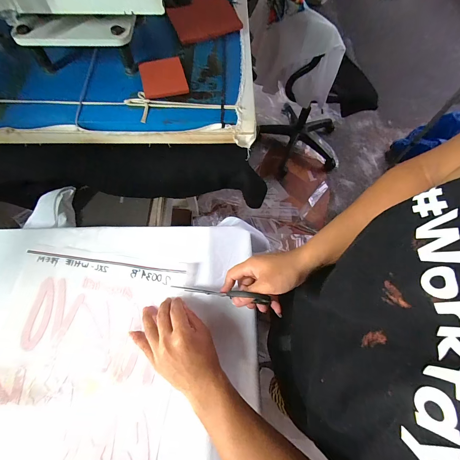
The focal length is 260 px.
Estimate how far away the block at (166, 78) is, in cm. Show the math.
Opposite edges: (141, 82), (185, 74)
Physical span ~ 8.0 cm
Span in pixels = sqrt((185 - 141)**2 + (82 - 74)**2) = 45 px
Distance = focal length * physical span / span in pixels = 260 * 8.0 / 45 = 46.2 cm
